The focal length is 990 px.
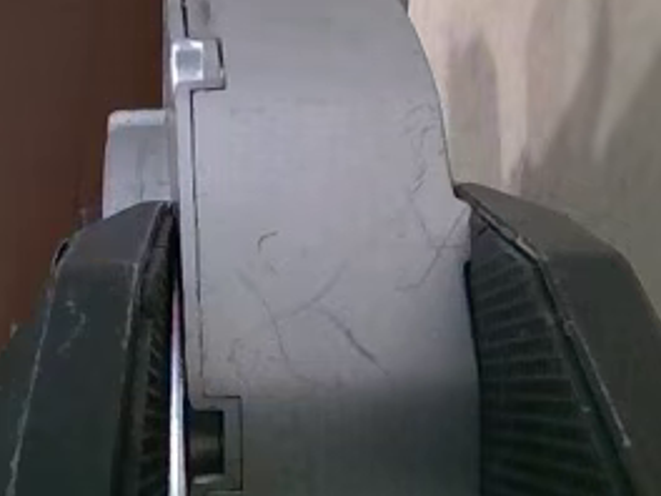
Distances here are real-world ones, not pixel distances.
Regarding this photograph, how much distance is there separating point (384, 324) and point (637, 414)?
0.079 feet

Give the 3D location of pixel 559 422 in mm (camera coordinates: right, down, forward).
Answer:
(16, 12, 73)

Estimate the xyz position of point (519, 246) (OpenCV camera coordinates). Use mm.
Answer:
(15, 0, 81)

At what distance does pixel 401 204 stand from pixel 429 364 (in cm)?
1.4

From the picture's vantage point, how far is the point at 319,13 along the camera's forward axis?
109 mm

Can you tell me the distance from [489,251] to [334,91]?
0.02 metres

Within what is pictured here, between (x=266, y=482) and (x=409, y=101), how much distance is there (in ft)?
0.12

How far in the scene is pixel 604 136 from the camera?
176 mm

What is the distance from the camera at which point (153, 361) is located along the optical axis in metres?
0.07

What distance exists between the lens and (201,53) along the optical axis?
0.10 meters

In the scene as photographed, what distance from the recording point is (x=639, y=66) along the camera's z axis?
166 mm

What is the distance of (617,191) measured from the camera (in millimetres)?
171

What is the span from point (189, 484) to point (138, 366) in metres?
0.02

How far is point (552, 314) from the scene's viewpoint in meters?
0.07

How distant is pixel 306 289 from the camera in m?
0.09

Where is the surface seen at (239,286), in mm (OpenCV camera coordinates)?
(-8, 3, 86)

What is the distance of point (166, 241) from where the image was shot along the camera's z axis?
86mm
